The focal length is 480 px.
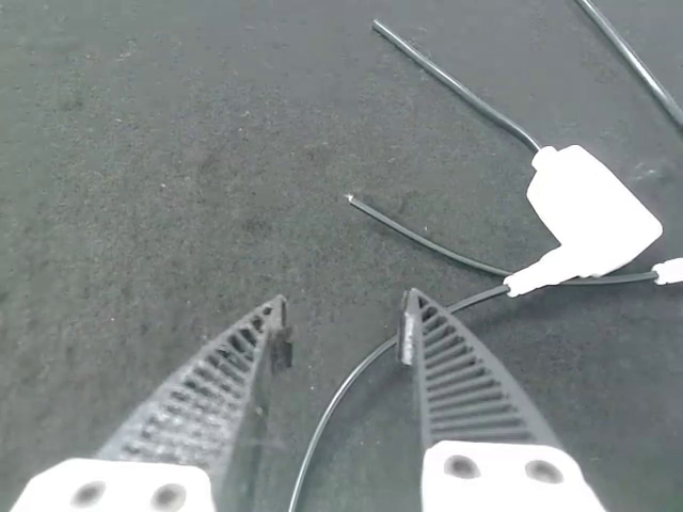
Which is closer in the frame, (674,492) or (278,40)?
(674,492)

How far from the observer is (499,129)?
0.775ft

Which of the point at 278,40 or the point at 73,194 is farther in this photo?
the point at 278,40

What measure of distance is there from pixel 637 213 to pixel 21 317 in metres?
0.25

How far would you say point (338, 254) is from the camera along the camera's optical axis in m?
0.21

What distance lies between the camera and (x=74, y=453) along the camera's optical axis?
176 millimetres

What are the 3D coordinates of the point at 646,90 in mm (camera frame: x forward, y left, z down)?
(243, -156, -80)

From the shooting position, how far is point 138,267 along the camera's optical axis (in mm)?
210

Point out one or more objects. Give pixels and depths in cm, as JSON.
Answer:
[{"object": "plug", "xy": [591, 208], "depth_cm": 18.9}, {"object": "black cloth-covered bench", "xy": [161, 127], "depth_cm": 24.8}]

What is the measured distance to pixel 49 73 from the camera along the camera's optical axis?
272mm

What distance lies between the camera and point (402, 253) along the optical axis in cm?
20.6

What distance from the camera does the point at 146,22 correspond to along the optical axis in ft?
0.94

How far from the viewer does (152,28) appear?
0.935ft

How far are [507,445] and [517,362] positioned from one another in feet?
0.34

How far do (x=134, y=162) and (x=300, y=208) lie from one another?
87mm

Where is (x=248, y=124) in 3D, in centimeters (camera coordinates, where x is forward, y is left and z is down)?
(24.6, 4.4, -6.4)

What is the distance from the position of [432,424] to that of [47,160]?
0.23 meters

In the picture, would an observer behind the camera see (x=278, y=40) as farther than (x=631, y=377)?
Yes
